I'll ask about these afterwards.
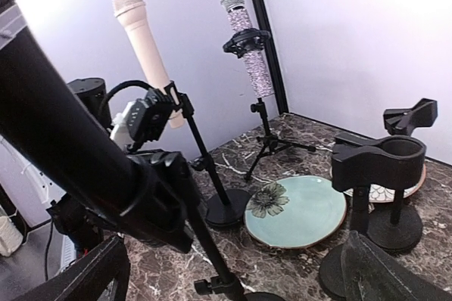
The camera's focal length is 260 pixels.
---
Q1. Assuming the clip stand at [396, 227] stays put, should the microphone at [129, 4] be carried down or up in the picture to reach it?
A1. down

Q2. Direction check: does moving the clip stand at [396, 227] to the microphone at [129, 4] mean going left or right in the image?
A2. left

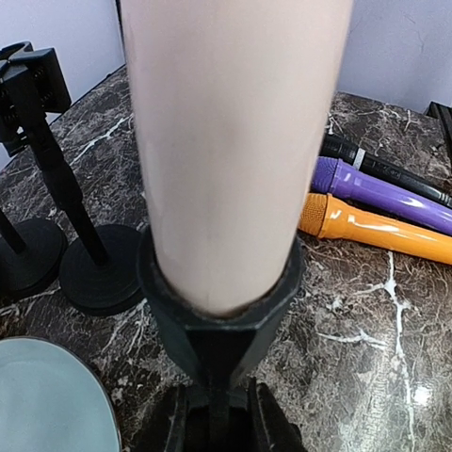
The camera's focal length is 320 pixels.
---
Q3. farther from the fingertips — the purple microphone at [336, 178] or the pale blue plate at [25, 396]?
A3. purple microphone

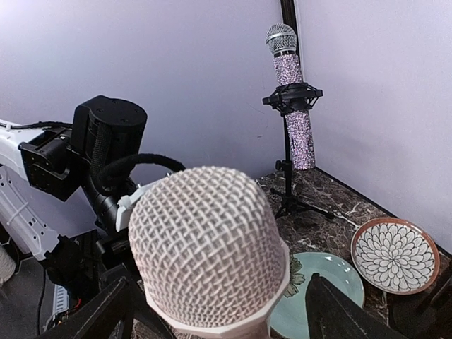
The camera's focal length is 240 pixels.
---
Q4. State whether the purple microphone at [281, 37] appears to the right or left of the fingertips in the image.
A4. right

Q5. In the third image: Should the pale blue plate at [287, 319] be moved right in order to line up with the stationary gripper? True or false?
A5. false

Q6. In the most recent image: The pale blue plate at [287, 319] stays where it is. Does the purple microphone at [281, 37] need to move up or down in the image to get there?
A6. down

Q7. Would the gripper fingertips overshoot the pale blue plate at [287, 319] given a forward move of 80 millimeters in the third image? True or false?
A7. false

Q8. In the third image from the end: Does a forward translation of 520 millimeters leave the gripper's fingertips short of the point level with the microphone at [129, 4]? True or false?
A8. false

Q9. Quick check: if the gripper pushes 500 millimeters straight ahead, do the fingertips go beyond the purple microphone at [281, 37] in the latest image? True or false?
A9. true

